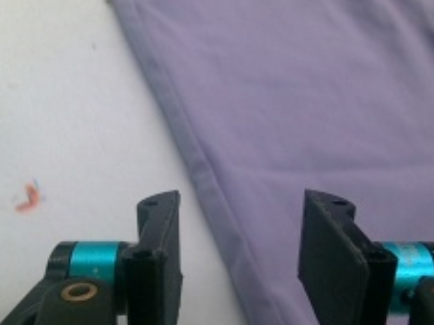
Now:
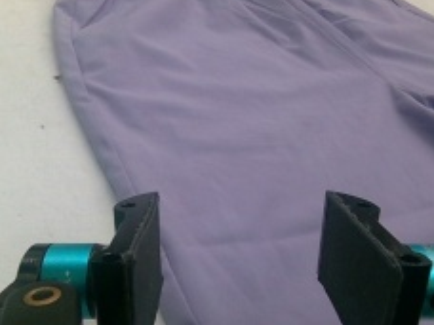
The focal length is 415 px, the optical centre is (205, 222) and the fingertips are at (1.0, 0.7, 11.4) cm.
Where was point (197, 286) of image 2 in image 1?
[244, 201]
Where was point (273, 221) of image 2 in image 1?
[313, 156]
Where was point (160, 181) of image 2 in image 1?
[209, 106]
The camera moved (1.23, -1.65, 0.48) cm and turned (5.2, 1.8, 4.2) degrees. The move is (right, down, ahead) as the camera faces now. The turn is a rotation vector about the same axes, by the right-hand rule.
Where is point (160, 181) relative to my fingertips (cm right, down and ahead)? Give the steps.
In image 1: (209, 106)
Lens distortion: small
With the camera's turn undone = (209, 106) rotated by (-5.2, -1.8, -4.2) degrees = (189, 146)
Parallax in y = 146 − 181 = -35 px
Pixels from centre = 146 − 222 = -76 px
Depth = (focal length × move down − pixels from centre × move ahead) / parallax = (415 × (-1.65) − (-76) × 0.48) / (-35) = (-684.75 − (-36.48)) / (-35) = -648.27 / (-35) = 18.5 cm
Right of the camera = (x − centre x) × depth / focal length = (160 − 205) × 18.5 / 415 = -2.0 cm
Down from the camera = (y − centre y) × depth / focal length = (181 − 222) × 18.5 / 415 = -1.8 cm
Offset = (right, down, depth) − fingertips = (-2.0, -1.8, 18.5) − (1.0, 0.7, 11.4) = (-3.0, -2.5, 7.1) cm
Between the fingers? no
